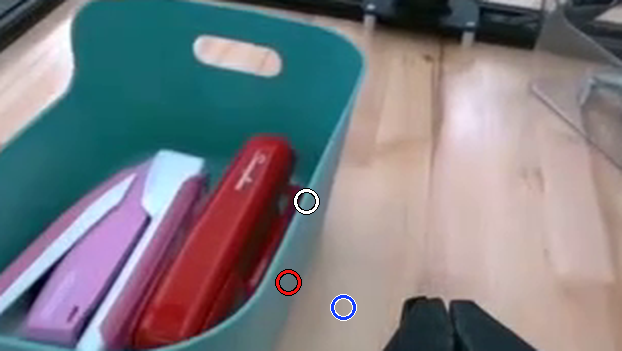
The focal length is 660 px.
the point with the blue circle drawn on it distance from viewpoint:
15.5 inches.
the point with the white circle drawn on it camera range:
11.3 inches.
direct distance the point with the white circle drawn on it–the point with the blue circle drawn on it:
5.1 inches.
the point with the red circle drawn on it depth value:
12.5 inches.
